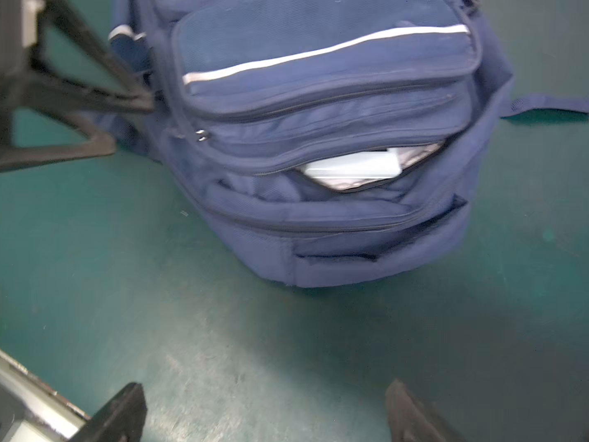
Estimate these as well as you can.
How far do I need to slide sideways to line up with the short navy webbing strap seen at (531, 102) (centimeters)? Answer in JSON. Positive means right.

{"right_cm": 31.6}

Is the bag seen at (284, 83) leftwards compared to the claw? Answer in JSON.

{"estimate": false}

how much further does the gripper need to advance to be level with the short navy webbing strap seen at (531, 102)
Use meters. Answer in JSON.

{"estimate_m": 0.286}

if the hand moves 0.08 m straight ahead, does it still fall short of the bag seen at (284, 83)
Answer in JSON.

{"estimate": true}

